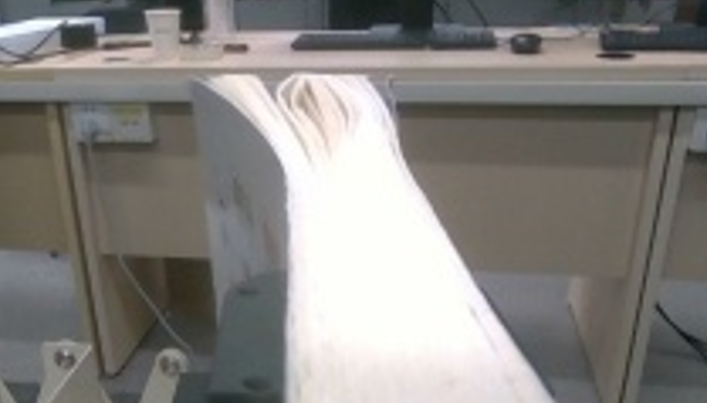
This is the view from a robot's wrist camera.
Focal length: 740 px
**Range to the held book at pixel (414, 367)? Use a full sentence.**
The range from the camera to the held book at pixel (414, 367) is 0.079 m.

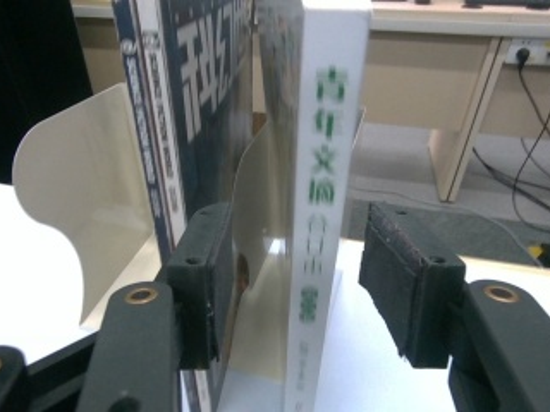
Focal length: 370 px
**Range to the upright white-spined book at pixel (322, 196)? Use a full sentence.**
The range from the camera to the upright white-spined book at pixel (322, 196) is 0.123 m.

